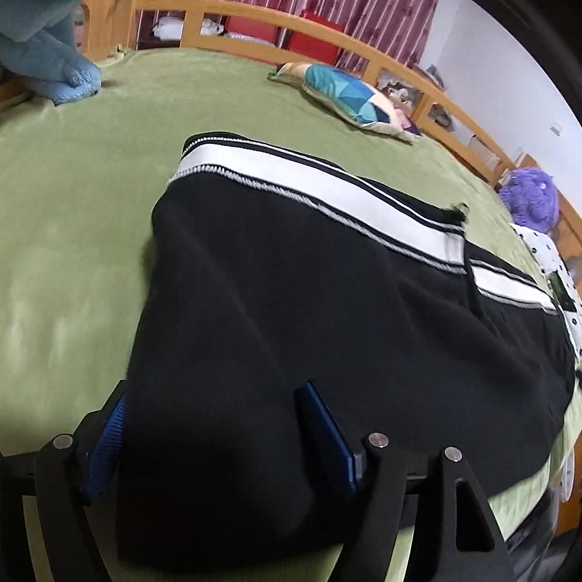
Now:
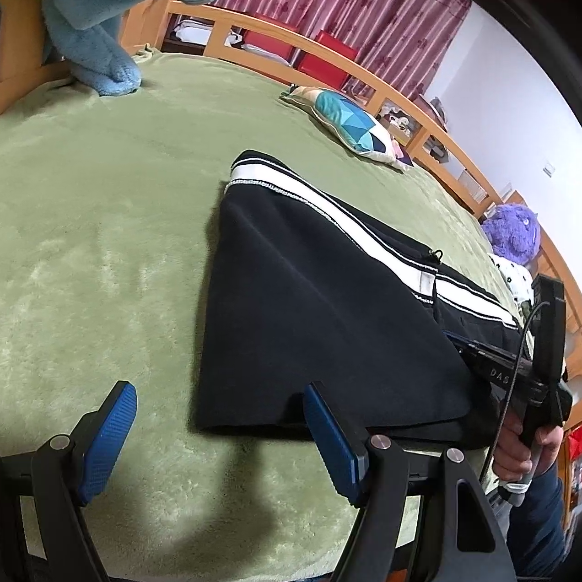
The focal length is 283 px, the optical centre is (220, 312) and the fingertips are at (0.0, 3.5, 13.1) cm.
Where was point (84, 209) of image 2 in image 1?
[5, 247]
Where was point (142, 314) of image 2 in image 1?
[51, 391]
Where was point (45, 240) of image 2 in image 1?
out of view
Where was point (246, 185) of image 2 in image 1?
[191, 176]
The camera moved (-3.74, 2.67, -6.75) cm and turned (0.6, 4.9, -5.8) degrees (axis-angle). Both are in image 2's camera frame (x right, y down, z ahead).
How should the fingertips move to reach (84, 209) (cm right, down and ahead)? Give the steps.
In image 1: (5, 247)
Lens distortion: too large to triangulate
Estimated depth ≈ 19.1 cm
Right of the camera ≈ -10.5 cm
Down from the camera ≈ -8.1 cm
Offset = (right, down, depth) - fingertips = (-10.5, -8.1, 19.1) - (0.0, 3.5, 13.1) = (-10.5, -11.6, 6.0) cm
Would the fingertips close on that exact spot? no
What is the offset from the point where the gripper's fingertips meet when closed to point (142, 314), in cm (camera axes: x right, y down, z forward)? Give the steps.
In image 1: (51, 391)
Lens distortion: too large to triangulate
Estimated depth ≈ 16.0 cm
Right of the camera ≈ -4.6 cm
Down from the camera ≈ 0.1 cm
Offset = (right, down, depth) - fingertips = (-4.6, 0.1, 16.0) - (0.0, 3.5, 13.1) = (-4.6, -3.4, 2.9) cm
Would the fingertips close on that exact spot? no
